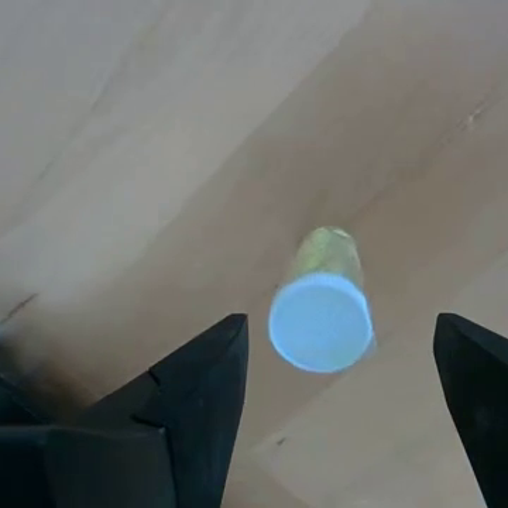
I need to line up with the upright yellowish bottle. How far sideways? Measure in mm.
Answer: Roughly 4mm to the left for the upright yellowish bottle.
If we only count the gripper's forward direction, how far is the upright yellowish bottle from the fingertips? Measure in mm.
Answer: The upright yellowish bottle is 10mm ahead.
